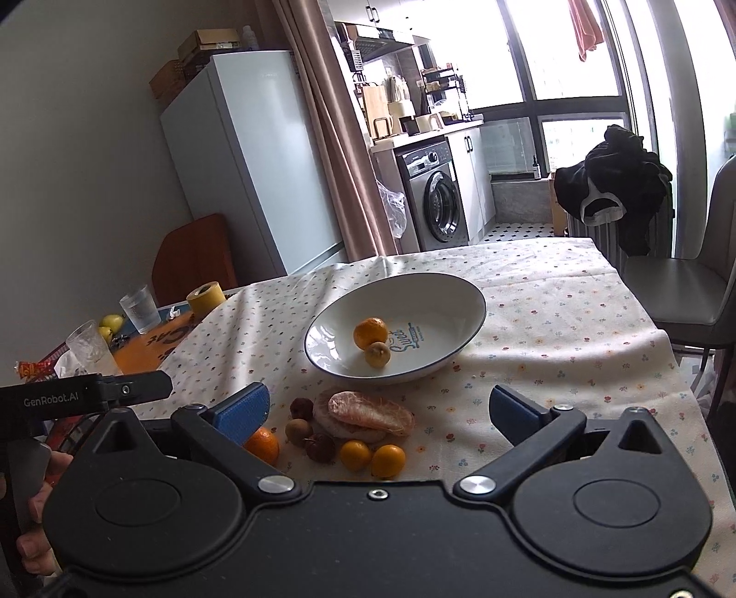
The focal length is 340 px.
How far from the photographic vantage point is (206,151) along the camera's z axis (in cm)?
108.3

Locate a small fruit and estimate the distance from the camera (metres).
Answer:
(377, 354), 0.348 metres

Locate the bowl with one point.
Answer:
(460, 295)

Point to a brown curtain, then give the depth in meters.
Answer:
[341, 138], 1.266 meters

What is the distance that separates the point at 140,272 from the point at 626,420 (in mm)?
1572

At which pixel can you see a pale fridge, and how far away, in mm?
[249,157], 1018 mm

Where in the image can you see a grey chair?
[690,285]

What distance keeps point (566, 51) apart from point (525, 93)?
1.736 feet

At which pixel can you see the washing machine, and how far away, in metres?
[435, 198], 1.940 metres

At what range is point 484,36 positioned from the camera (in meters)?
2.06

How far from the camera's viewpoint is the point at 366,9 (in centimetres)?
152.6

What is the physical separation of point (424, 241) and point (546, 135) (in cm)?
156.6

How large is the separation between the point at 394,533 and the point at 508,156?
3.07m

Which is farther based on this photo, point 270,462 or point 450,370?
point 450,370

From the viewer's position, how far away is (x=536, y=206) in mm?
2510

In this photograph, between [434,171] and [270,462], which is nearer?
[270,462]

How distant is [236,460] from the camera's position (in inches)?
2.47

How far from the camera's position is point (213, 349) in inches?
20.19

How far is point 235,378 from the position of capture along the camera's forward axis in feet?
1.31

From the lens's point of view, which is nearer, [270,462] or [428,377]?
[270,462]

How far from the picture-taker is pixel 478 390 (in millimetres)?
301

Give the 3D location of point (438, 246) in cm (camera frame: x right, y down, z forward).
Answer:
(36.5, -34.4, 201.3)

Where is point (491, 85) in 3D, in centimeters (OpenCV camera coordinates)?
(94.5, -181.4, 232.2)
